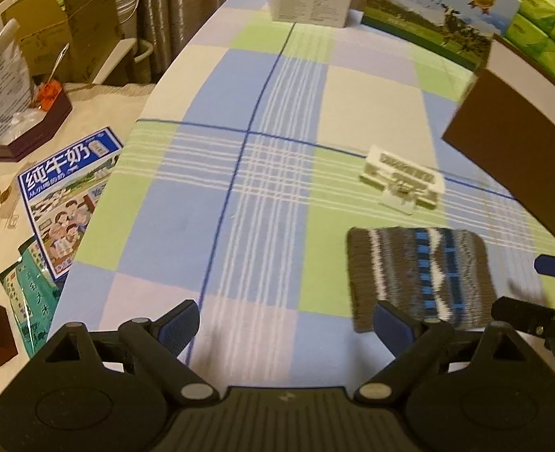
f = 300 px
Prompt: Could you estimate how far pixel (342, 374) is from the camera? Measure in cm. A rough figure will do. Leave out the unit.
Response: 20

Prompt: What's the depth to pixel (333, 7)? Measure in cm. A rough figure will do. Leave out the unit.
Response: 42

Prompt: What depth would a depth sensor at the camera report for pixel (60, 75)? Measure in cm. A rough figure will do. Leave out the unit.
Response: 70

